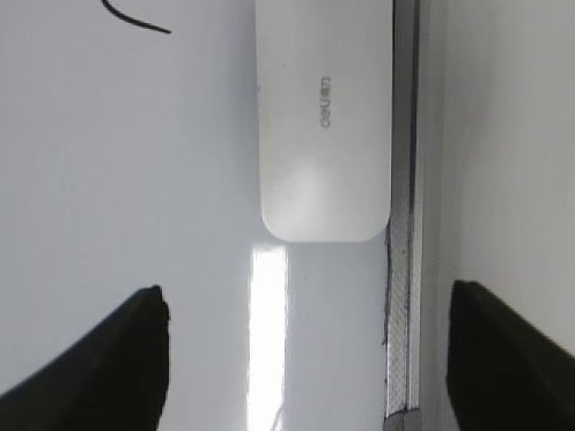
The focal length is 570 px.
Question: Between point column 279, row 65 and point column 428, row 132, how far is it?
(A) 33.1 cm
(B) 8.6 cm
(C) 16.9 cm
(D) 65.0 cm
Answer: B

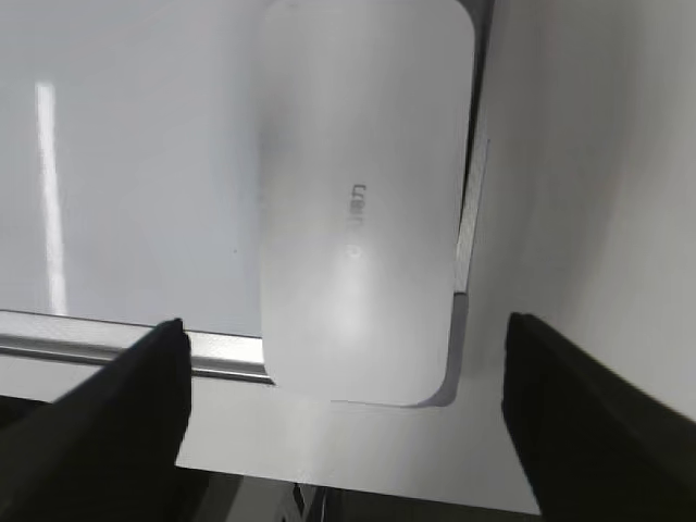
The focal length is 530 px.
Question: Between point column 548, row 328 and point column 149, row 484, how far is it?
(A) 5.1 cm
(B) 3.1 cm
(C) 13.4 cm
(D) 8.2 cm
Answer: D

